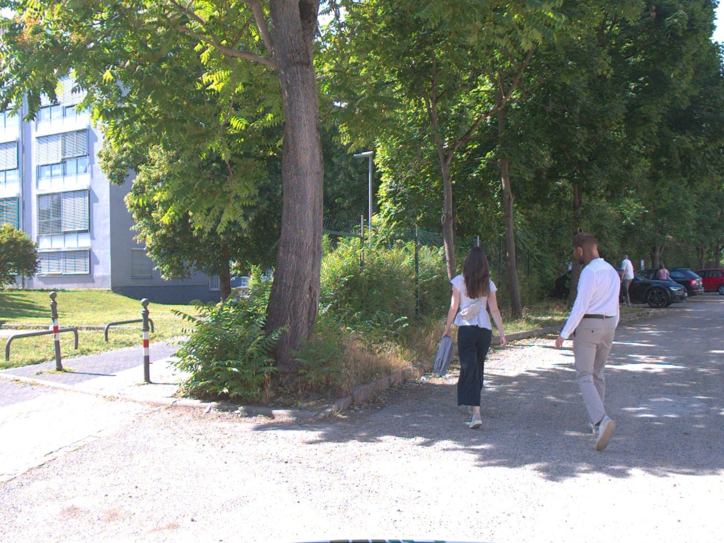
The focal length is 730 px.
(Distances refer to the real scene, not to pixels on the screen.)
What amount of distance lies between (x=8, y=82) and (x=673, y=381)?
29.1ft

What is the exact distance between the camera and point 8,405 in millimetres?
8163

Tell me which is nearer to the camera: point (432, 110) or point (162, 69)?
point (162, 69)

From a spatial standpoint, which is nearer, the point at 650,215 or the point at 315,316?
the point at 315,316

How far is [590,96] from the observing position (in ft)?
56.9

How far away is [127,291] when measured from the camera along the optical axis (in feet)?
126

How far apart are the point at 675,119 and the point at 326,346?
1532cm

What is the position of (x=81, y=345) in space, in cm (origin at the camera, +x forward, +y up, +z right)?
(1377, -134, -533)

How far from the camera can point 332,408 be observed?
7356 millimetres

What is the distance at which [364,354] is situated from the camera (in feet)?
30.0

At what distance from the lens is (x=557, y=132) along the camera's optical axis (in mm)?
17104

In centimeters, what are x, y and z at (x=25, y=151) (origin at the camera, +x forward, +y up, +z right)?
(4130, 651, -1920)

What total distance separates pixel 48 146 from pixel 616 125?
33.1 metres

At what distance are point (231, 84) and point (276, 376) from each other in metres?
4.04

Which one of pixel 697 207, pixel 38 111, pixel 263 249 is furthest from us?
pixel 697 207

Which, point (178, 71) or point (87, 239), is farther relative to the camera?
point (87, 239)

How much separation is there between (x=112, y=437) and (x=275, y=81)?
15.3 feet

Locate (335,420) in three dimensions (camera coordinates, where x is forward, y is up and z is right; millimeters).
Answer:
(7144, -1387, -255)

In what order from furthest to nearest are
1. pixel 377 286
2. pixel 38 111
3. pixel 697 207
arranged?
pixel 697 207 > pixel 377 286 > pixel 38 111

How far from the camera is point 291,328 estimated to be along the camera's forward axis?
8068 millimetres

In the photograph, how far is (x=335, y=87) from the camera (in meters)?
9.65

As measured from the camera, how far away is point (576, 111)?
16.8 meters

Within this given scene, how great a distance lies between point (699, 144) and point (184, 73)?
49.7 feet
